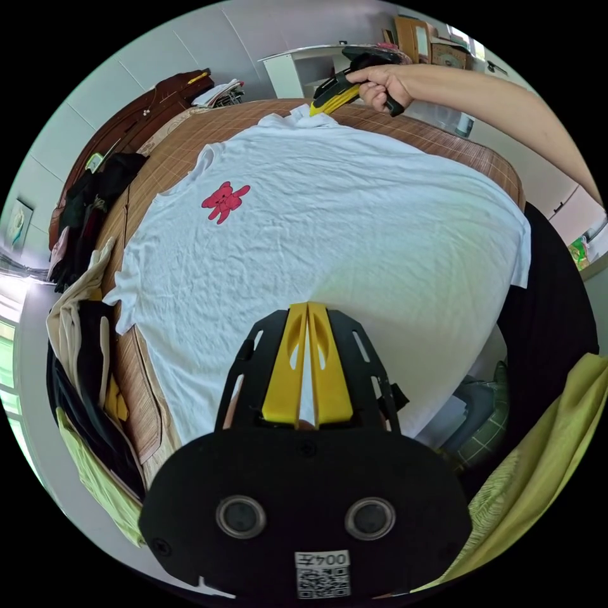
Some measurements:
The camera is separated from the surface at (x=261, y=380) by 7.2 centimeters.
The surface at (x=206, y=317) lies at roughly 20.5 centimeters from the camera.
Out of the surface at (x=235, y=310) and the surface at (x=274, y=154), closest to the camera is the surface at (x=235, y=310).
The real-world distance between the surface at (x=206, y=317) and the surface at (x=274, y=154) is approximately 34.1 centimeters.
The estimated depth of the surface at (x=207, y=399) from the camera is 17.0 centimeters.
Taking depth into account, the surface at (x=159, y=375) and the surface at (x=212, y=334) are 12.4 centimeters apart.
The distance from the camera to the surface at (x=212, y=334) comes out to 19.6 centimeters.
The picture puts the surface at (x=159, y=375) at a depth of 20.1 centimeters.
